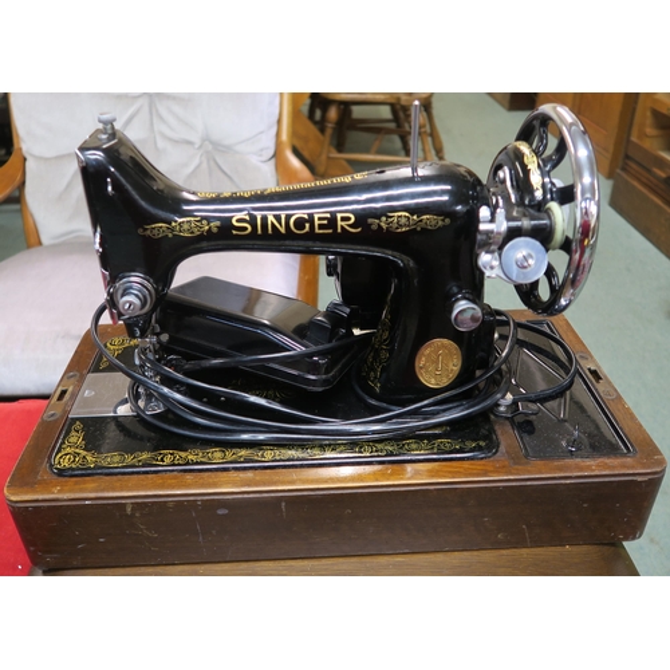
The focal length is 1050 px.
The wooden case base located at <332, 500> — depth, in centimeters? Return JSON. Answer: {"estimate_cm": 75.1}
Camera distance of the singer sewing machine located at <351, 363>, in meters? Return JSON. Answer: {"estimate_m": 0.823}
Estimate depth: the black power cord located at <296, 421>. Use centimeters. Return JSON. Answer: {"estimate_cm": 78.5}
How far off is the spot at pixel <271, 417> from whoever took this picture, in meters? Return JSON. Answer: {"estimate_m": 0.792}
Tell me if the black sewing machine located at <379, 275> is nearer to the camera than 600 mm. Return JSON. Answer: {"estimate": false}
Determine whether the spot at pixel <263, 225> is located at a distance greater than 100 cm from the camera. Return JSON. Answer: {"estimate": false}
